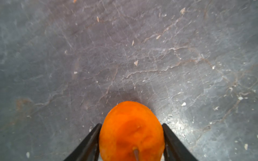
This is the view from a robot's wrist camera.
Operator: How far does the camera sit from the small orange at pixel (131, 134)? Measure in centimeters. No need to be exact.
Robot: Around 7 cm.
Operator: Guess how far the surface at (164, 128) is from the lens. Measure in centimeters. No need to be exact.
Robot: Around 8 cm.
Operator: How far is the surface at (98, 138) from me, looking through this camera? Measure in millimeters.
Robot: Around 81 mm.
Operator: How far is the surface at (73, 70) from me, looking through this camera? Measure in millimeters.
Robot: Around 113 mm.
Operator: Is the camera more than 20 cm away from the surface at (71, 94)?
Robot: No.
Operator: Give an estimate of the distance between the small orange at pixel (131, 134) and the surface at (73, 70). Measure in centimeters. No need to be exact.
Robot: Around 10 cm.
